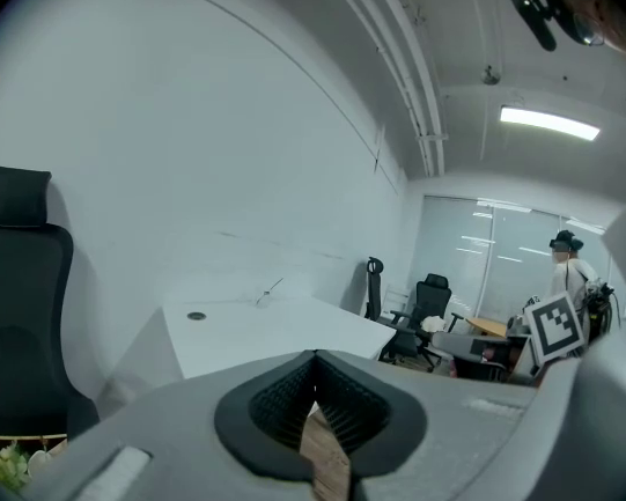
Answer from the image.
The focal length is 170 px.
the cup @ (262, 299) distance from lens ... 2.6 ft
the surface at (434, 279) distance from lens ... 7.0 ft
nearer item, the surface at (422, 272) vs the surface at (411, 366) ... The surface at (411, 366)
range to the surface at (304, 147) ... 3.2 ft
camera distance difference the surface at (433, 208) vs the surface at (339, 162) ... 3.9 ft
